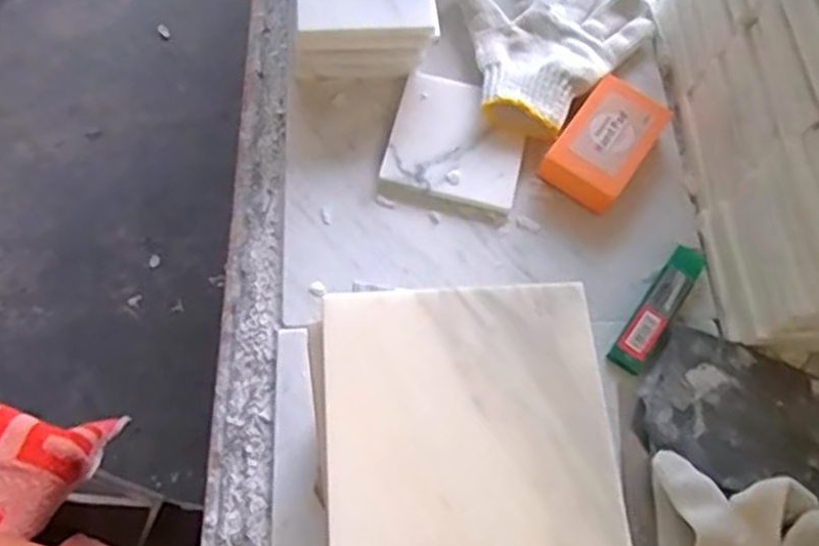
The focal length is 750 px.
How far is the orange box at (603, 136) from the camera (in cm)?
56.0
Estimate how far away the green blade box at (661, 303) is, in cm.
51.8
